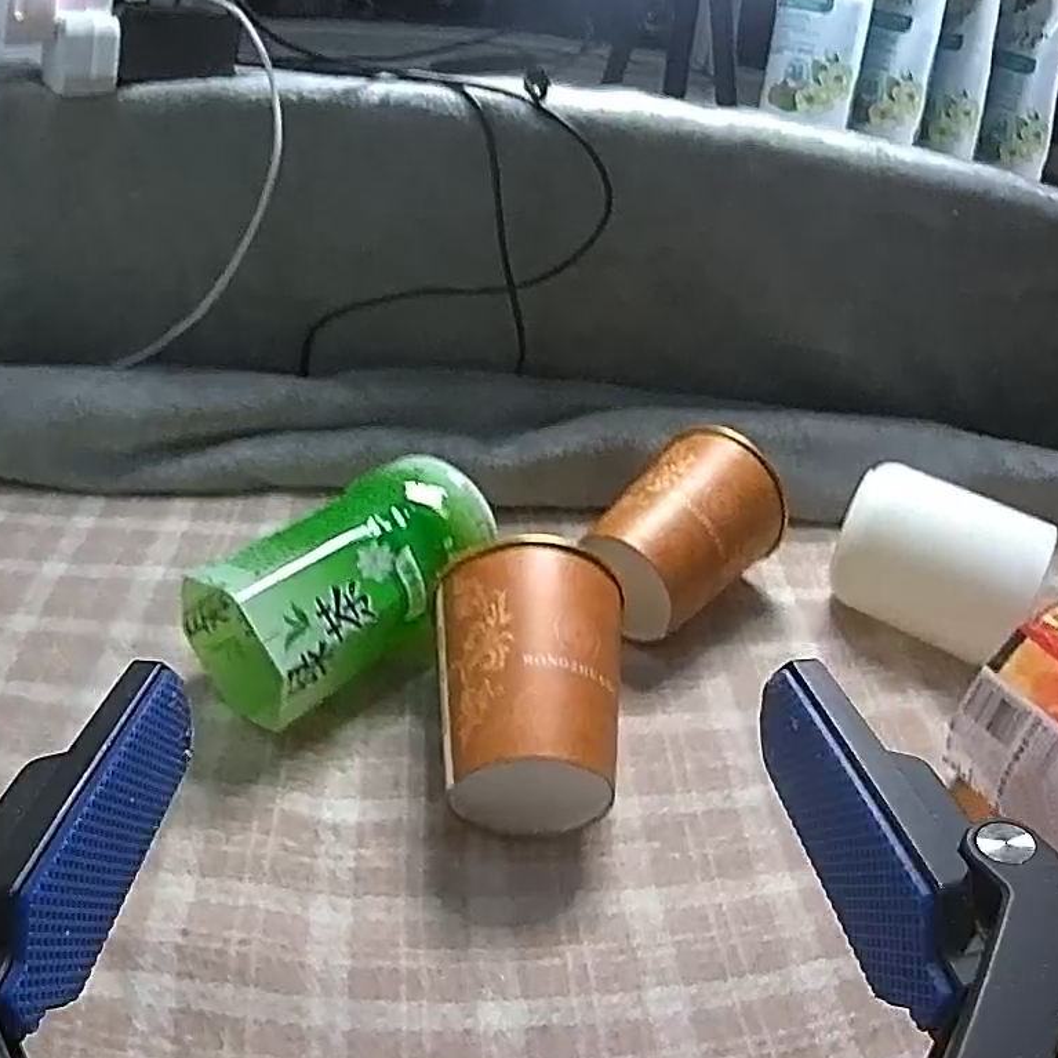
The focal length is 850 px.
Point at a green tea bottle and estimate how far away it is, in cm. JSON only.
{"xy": [328, 603], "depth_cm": 28.3}
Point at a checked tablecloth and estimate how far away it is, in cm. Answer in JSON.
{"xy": [356, 975], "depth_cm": 20.9}
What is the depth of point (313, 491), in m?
0.428
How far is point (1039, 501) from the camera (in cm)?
43.7
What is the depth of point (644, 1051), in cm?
19.2
